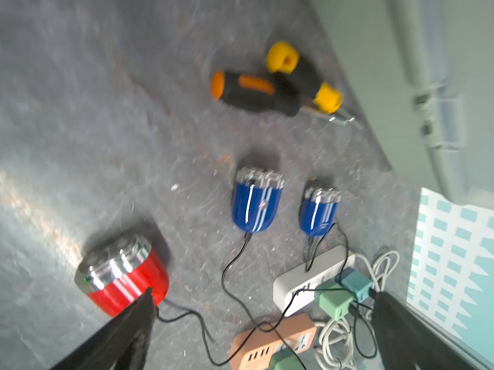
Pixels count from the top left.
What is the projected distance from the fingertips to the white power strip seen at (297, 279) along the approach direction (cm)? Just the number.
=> 17.6
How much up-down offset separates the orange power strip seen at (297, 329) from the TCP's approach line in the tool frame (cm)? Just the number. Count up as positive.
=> -28.5
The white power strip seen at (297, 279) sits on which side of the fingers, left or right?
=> right
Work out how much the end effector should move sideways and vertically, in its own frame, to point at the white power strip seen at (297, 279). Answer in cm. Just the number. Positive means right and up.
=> (5.4, -18.1)
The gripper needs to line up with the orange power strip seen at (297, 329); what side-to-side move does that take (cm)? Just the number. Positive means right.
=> 6.0
